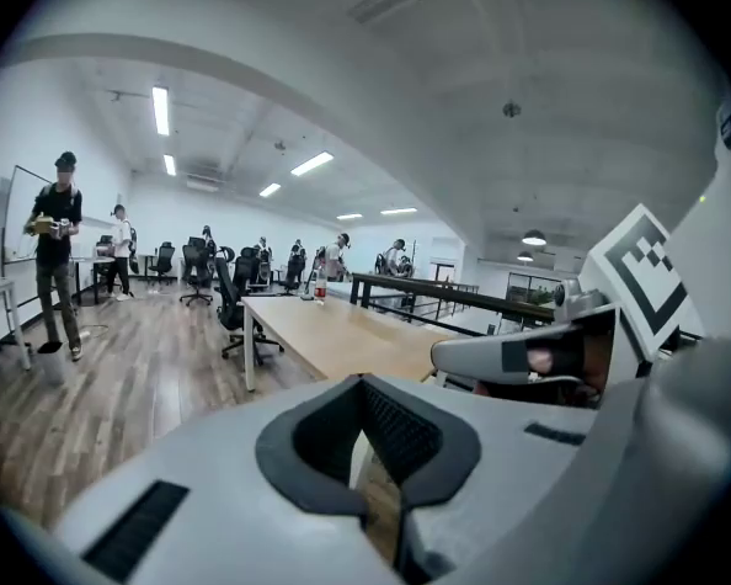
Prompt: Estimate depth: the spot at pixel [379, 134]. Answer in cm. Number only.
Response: 140

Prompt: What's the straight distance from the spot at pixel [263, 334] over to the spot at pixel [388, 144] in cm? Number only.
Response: 248

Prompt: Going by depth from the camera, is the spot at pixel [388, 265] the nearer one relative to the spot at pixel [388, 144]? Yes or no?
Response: No.

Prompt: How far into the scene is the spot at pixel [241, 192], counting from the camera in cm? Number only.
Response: 454

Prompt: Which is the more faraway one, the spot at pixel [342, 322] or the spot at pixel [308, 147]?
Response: spot at pixel [308, 147]

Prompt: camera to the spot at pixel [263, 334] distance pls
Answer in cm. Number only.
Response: 203

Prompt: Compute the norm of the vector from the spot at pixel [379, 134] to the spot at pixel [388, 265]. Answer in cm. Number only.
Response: 233

